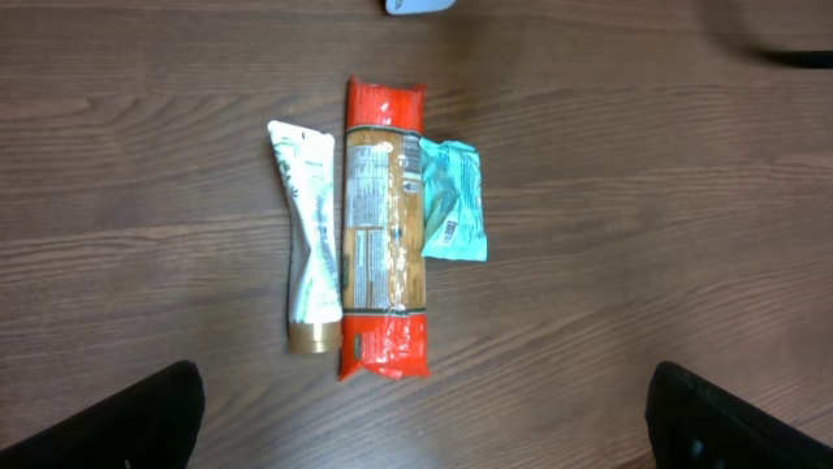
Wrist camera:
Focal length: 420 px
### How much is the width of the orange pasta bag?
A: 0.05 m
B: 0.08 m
B: 0.08 m

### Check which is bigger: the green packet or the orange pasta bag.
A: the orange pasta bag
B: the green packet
A: the orange pasta bag

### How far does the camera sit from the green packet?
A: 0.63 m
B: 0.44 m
B: 0.44 m

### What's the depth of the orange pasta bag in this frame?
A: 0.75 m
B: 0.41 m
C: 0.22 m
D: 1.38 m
B: 0.41 m

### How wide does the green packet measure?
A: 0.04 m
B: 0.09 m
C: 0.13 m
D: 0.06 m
D: 0.06 m

